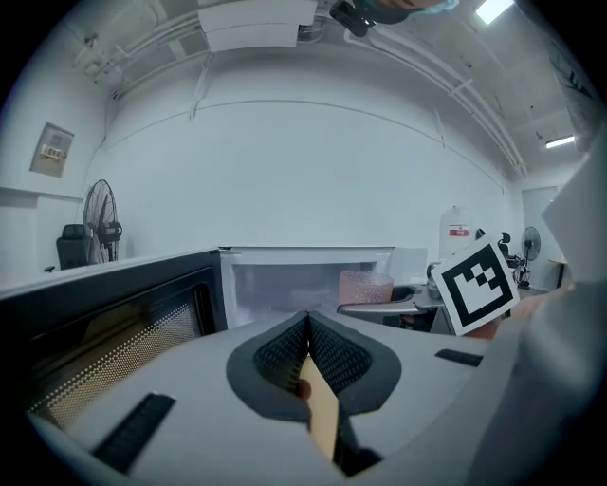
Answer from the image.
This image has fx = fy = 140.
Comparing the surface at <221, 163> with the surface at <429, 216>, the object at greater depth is the surface at <429, 216>.
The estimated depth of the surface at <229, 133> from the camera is 83.9 centimeters.
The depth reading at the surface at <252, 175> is 87.9 centimeters.
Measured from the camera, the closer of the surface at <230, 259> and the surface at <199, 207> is the surface at <230, 259>.
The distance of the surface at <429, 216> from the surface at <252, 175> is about 150.2 centimeters.
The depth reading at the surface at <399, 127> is 98.8 centimeters.
